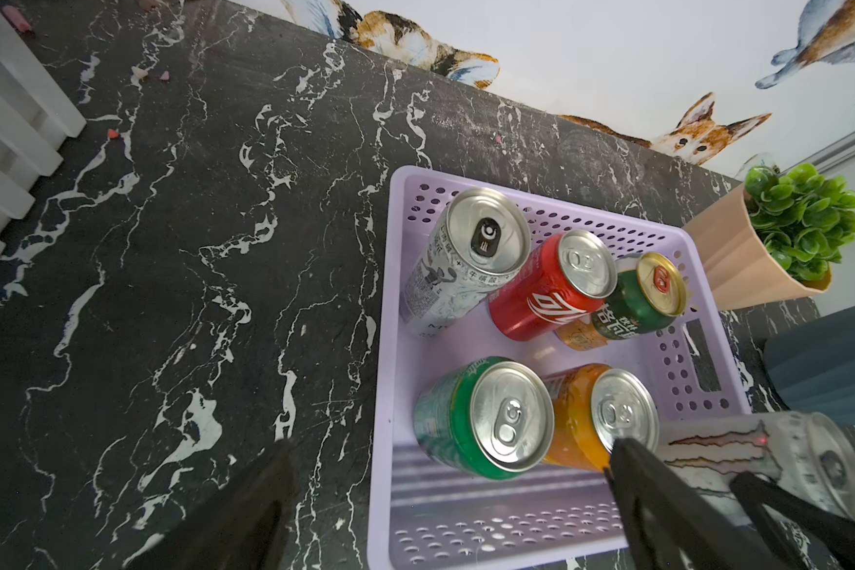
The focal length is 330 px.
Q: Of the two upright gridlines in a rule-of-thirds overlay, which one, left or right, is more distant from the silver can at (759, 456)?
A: left
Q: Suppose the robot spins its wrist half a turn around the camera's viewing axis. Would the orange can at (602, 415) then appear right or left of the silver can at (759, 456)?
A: right
